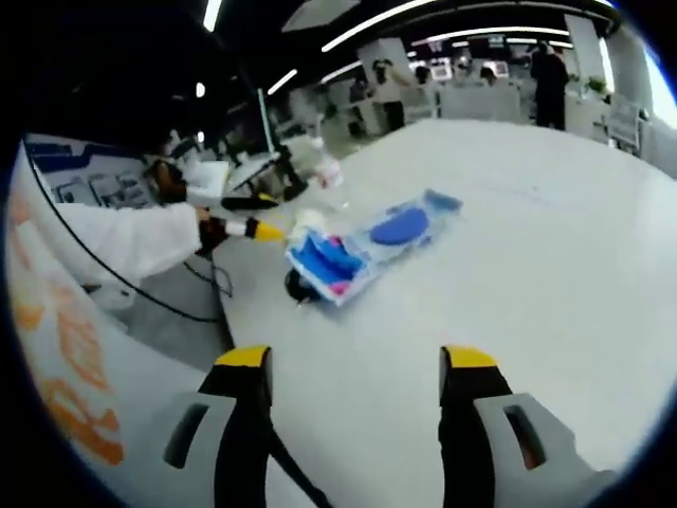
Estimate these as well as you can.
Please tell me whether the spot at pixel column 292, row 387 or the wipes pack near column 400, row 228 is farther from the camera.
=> The wipes pack near column 400, row 228.
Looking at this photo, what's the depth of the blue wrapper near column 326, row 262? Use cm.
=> 33.3 cm.
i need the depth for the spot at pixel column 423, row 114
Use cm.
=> 245.2 cm.
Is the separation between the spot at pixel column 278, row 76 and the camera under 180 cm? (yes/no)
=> No.
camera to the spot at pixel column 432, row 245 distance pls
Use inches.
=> 13.4 in.
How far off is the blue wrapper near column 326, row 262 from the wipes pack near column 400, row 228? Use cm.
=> 14.2 cm.
